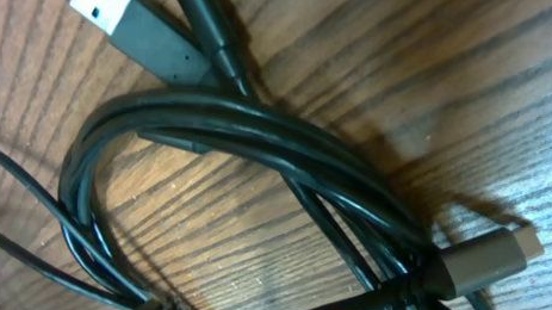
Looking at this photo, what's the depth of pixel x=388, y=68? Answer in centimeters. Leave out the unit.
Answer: 8.9
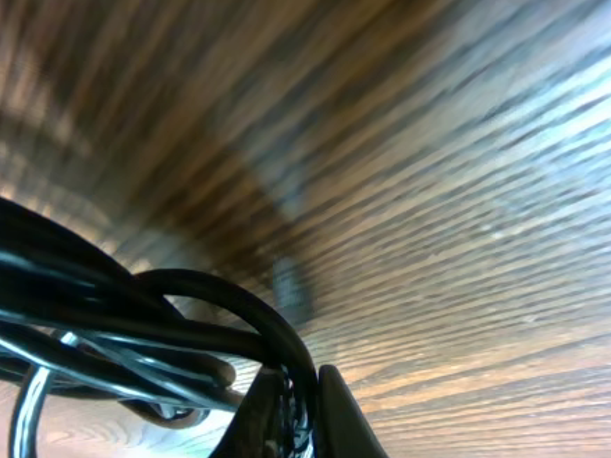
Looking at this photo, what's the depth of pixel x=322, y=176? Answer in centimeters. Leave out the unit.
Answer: 6.3
